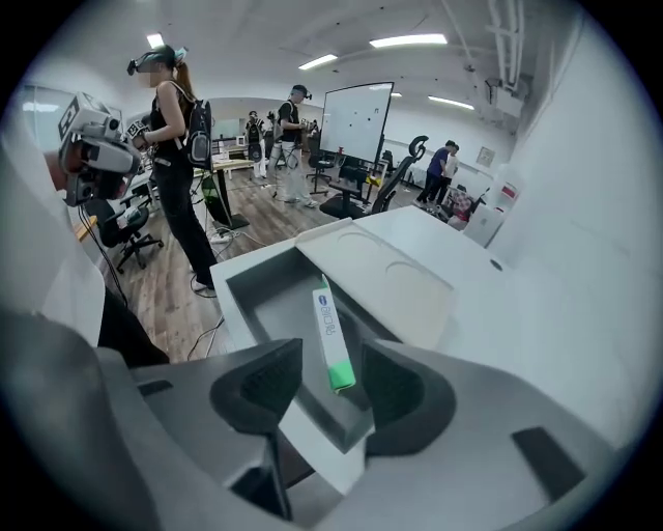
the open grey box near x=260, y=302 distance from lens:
22.4 cm
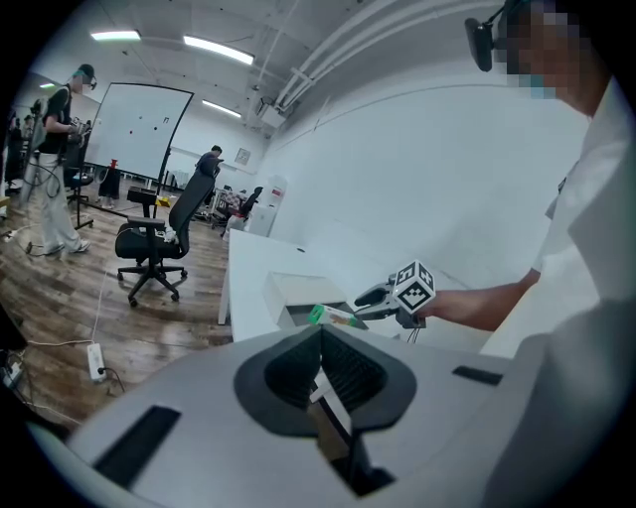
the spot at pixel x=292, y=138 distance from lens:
235.7 cm
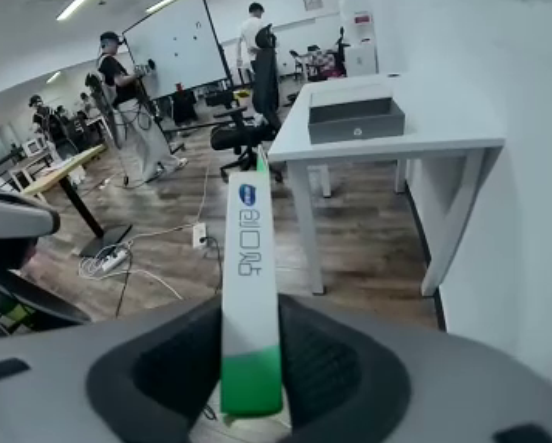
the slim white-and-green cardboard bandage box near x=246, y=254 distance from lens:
10.4 cm
